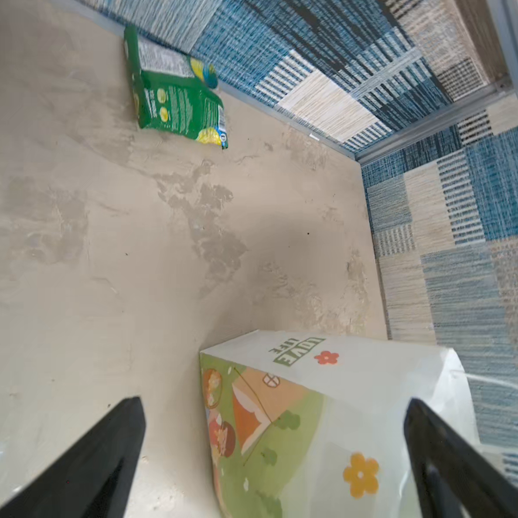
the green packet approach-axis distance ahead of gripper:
392 mm
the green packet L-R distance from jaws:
127 mm left
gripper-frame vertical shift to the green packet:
73 mm up
